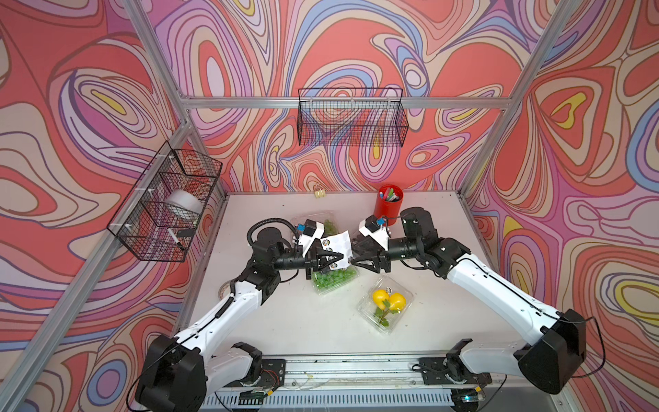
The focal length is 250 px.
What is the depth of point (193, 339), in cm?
43.5
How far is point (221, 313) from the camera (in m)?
0.48
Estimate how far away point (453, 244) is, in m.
0.57
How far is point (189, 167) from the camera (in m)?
0.99
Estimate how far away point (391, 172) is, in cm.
118.2
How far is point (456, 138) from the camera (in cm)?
103.9
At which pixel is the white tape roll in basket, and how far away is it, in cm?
(185, 200), 75.2 cm
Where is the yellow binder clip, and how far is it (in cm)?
(320, 193), 120.3 cm
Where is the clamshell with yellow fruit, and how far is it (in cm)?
(386, 303), 82.6 cm
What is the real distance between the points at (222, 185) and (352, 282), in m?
0.77
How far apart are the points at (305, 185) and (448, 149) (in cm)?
67.0
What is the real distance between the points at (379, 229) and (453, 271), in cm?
18.2
